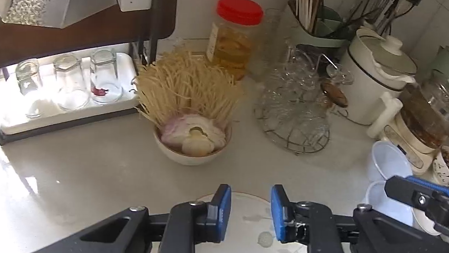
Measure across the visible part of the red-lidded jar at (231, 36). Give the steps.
Actual size ≈ 9.2 cm
Endpoints: (211, 31), (255, 42)
Size in pixels = √((255 − 211)² + (42 − 31)²) = 45 px
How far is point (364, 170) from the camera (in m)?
0.542
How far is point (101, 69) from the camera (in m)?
0.397
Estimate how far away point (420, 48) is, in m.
1.053
